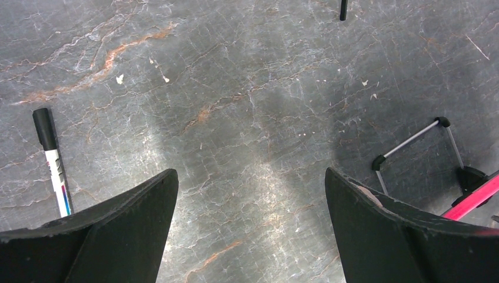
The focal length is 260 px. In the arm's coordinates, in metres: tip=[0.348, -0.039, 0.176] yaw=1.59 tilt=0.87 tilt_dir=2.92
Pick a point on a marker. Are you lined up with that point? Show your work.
Marker: pixel (42, 119)
Where the gripper would land, going straight down: (215, 151)
Error right in the image ≈ -0.170 m
Error up in the image ≈ 0.037 m
Image right, in the arm's axes = (cos(yaw), sin(yaw)) = (cos(1.59), sin(1.59)) = (-0.019, 1.000)
Image up, in the arm's axes = (-sin(yaw), cos(yaw)) = (-1.000, -0.019)
Move = error right · image right + error up · image up = -0.170 · (-0.019, 1.000) + 0.037 · (-1.000, -0.019) = (-0.034, -0.171) m
Target = tip + move = (0.348, -0.039) + (-0.034, -0.171) = (0.314, -0.210) m
Length of the move = √((-0.034)² + (-0.171)²) = 0.174 m
Lined up (within 0.02 m)? 0.174 ≥ 0.02, so no
